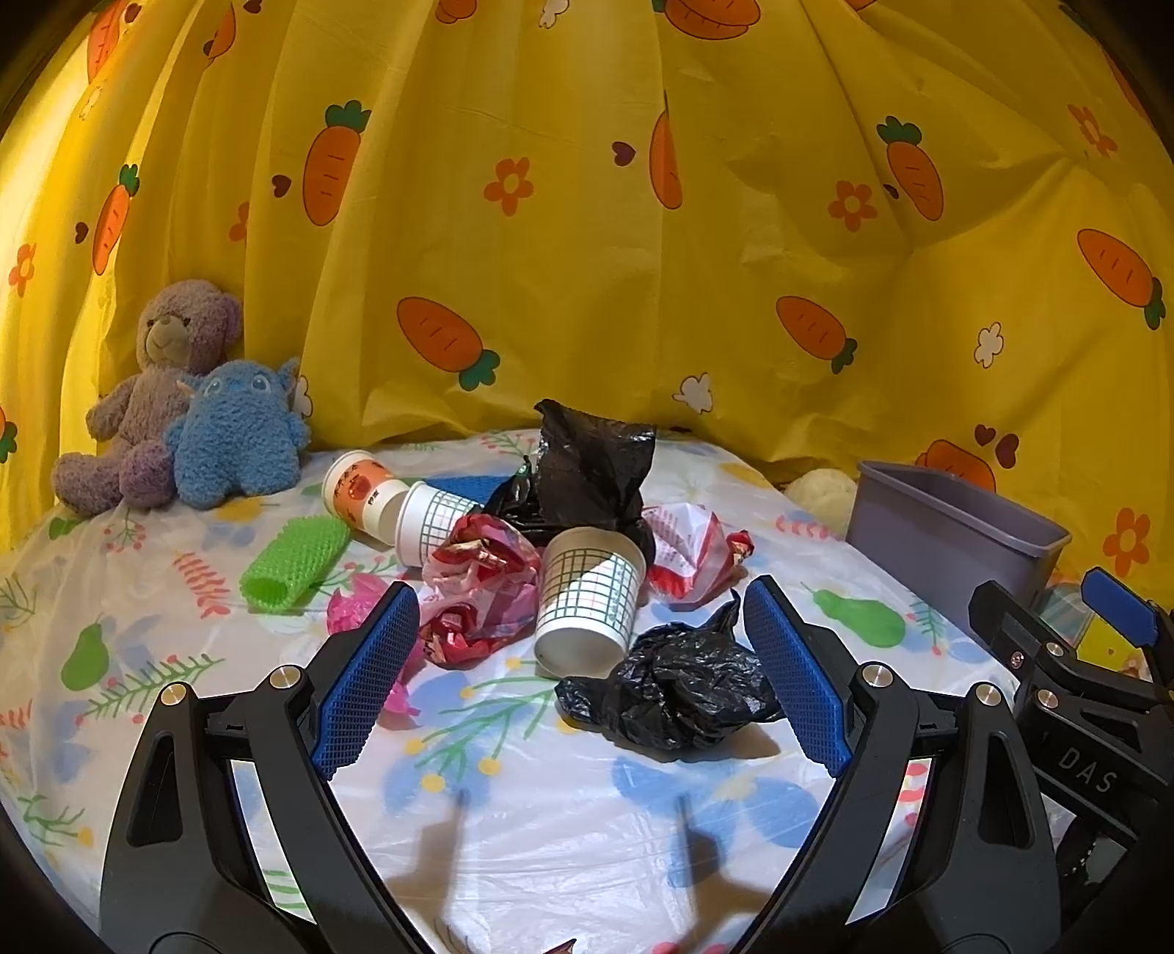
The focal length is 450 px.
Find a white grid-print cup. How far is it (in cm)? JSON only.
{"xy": [593, 571], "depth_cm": 25.3}
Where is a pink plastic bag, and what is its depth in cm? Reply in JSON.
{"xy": [483, 577], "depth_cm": 25.3}
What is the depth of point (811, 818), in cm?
14.2
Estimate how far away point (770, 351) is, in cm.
63.3
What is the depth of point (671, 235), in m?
0.47
